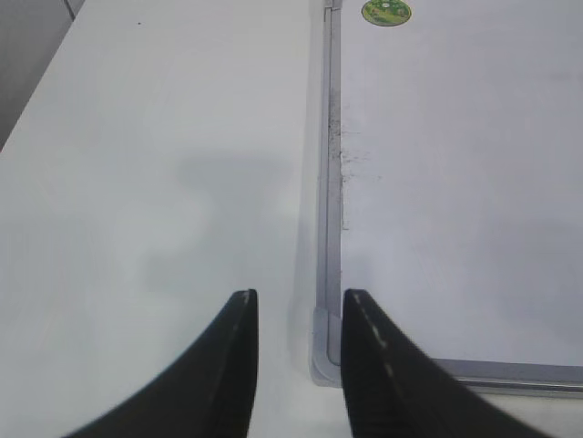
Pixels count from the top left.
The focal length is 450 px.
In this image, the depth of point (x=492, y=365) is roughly 296 millimeters.
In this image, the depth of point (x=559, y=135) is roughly 404 millimeters.
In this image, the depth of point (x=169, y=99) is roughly 456 millimeters.
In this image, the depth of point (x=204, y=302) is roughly 330 millimeters.
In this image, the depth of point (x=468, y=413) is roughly 67 millimeters.
